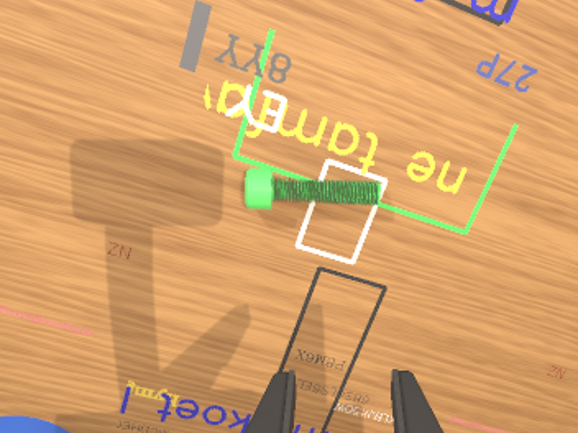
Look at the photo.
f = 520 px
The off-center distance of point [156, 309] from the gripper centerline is 3.1 in to the left.
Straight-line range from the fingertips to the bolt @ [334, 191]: 3.2 in.
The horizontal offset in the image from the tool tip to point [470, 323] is 2.3 in to the right.
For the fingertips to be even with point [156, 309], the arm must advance 2.9 in.
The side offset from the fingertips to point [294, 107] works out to 0.7 in to the left.
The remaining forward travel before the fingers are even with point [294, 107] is 3.9 in.
